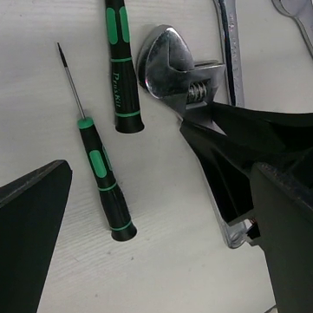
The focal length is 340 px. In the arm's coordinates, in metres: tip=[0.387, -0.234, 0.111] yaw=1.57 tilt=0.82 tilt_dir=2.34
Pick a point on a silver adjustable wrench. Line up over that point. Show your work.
Silver adjustable wrench: pixel (170, 71)
Spot straight below the gripper: (85, 122)
Offset right in the image ≈ 0.059 m
Offset up in the image ≈ 0.027 m
Image right, in the arm's axes = (cos(yaw), sin(yaw)) = (cos(1.57), sin(1.57)) = (0.001, 1.000)
Image up, in the arm's axes = (-sin(yaw), cos(yaw)) = (-1.000, 0.001)
Move = offset right × image right + offset up × image up = 0.059 × (0.001, 1.000) + 0.027 × (-1.000, 0.001) = (-0.027, 0.059) m
Target = tip + move = (0.387, -0.234) + (-0.027, 0.059) = (0.360, -0.175) m
Length of the move = √((-0.027)² + 0.059²) = 0.065 m
Already lined up (within 0.02 m)? 0.065 ≥ 0.02, so no
